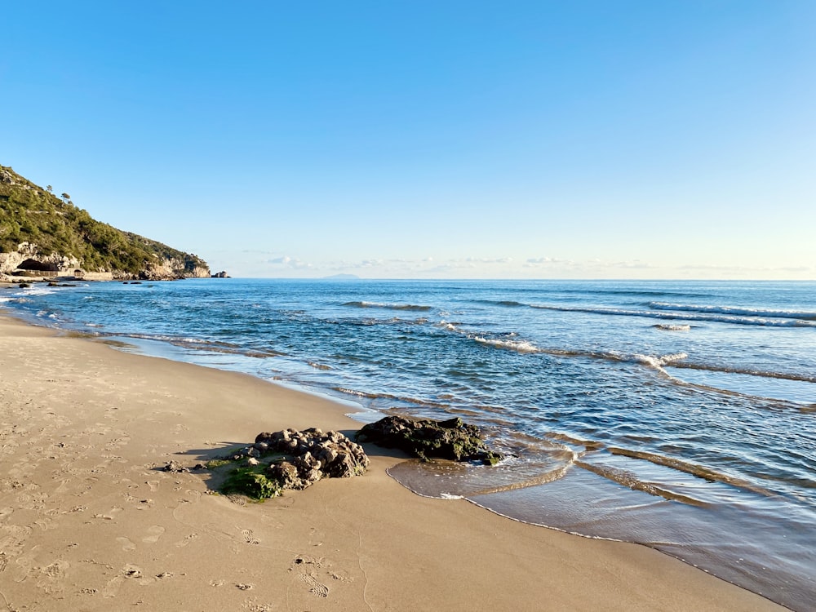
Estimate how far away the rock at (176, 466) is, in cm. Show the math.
Edge pixels: (162, 469), (190, 469)
Actual span ≈ 34.8 cm
Span in pixels = 190 - 162 = 28 px
Focal length ≈ 440 px
Distance = focal length · actual span / span in pixels = 440 · 34.8 / 28 = 546.9 cm
